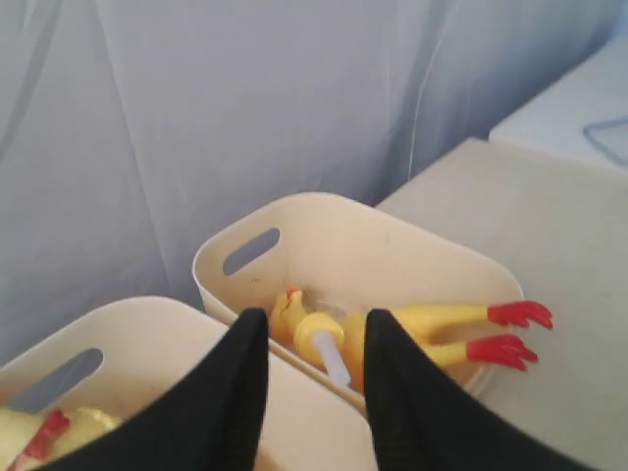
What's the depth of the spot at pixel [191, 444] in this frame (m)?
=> 0.064 metres
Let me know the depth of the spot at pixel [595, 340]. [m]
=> 0.505 metres
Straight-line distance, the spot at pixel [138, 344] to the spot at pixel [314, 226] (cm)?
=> 20.8 centimetres
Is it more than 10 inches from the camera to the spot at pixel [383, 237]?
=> Yes
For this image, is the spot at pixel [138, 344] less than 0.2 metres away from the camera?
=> No
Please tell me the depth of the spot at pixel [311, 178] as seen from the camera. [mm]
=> 781 millimetres
